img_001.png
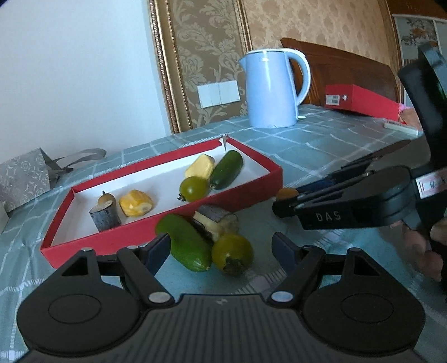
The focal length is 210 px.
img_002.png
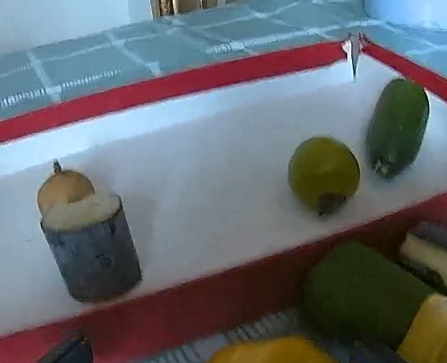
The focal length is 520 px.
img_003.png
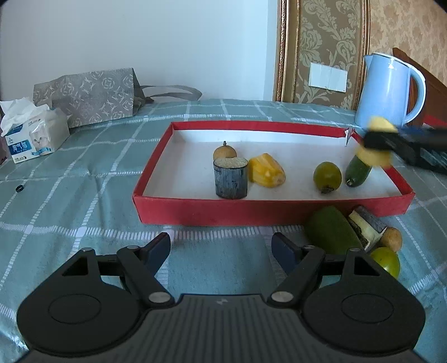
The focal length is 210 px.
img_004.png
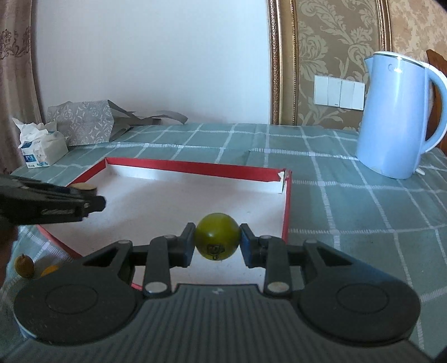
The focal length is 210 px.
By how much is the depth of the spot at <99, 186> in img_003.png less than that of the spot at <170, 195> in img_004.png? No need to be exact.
6 centimeters
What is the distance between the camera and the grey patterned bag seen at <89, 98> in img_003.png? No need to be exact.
38 centimeters
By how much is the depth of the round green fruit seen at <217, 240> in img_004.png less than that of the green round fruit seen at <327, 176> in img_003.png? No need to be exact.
9 centimeters
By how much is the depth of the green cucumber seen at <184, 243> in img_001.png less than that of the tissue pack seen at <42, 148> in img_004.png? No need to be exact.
22 centimeters
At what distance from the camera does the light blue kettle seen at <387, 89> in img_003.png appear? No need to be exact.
38 centimeters
